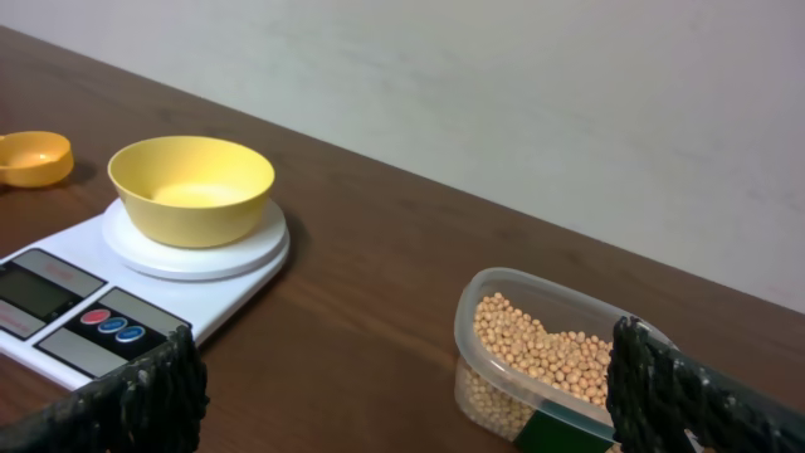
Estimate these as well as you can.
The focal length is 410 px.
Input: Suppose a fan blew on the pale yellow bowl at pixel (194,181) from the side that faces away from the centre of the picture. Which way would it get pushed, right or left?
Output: Right.
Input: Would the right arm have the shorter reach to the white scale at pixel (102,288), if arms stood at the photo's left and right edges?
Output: No.
